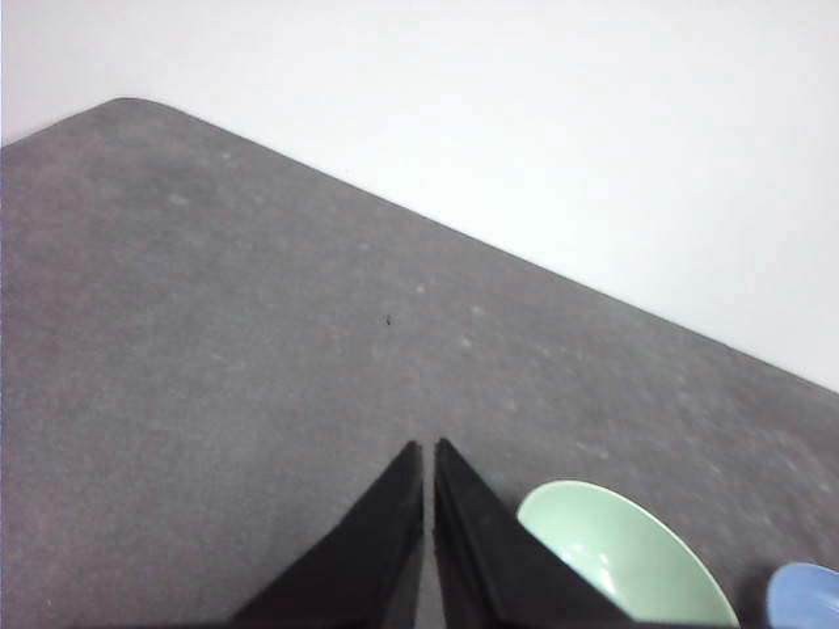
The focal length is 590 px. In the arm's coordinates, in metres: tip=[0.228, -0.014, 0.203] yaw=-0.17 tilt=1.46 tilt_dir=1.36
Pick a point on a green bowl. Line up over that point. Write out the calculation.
Green bowl: at (623, 557)
Where the gripper would land: below the picture
Error right in the picture ≈ 0.192 m
Error up in the picture ≈ 0.160 m
Picture right, in the arm's axes = (cos(yaw), sin(yaw)) = (cos(-0.17), sin(-0.17)) = (0.986, -0.169)
Picture up, in the arm's axes = (-sin(yaw), cos(yaw)) = (0.169, 0.986)
Move = error right × picture right + error up × picture up = 0.192 × (0.986, -0.169) + 0.160 × (0.169, 0.986) = (0.216, 0.125) m
Target = tip + move = (0.228, -0.014) + (0.216, 0.125) = (0.444, 0.111) m
Length of the move = √(0.216² + 0.125²) = 0.250 m
Lined up to begin with (within 0.02 m)? 0.250 ≥ 0.02, so no
